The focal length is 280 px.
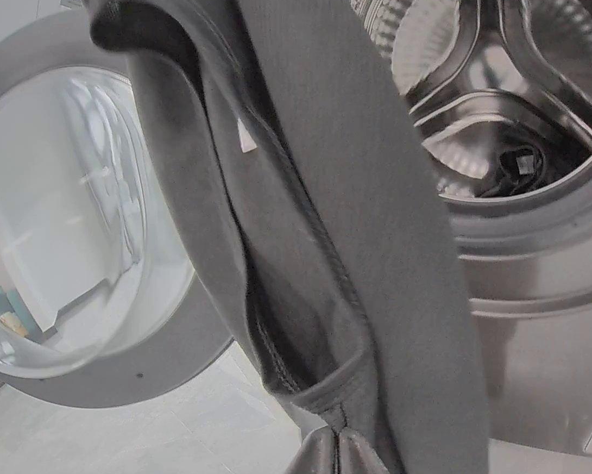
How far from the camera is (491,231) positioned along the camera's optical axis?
19.4 cm

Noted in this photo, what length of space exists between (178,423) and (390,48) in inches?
35.12

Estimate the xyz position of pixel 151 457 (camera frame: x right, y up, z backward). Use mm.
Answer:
(-329, -458, -463)

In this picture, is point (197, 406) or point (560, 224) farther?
point (197, 406)

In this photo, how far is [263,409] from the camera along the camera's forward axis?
19.97 inches

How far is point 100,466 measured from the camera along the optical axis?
0.47m

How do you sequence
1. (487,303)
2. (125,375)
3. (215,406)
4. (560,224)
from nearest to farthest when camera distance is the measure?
1. (560,224)
2. (487,303)
3. (125,375)
4. (215,406)

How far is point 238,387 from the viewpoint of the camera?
1.974ft

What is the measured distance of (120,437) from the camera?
1.816ft

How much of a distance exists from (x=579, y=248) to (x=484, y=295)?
0.09m

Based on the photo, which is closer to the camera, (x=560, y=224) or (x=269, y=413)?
(x=560, y=224)

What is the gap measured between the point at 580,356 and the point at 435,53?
46.9cm

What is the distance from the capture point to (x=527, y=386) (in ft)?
0.67

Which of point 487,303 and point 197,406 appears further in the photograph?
point 197,406

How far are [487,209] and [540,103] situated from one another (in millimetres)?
254

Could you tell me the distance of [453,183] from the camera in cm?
45.7

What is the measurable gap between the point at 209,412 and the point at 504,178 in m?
0.70

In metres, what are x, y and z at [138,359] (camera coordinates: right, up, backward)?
(-0.177, -0.128, -0.274)

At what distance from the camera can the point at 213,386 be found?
2.085 ft

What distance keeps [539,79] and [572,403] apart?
0.43m

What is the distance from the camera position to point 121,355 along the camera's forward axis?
26.8 cm

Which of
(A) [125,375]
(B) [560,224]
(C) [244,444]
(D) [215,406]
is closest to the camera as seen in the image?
(B) [560,224]

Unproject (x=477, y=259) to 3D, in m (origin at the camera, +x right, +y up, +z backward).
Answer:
(0.153, -0.016, -0.209)
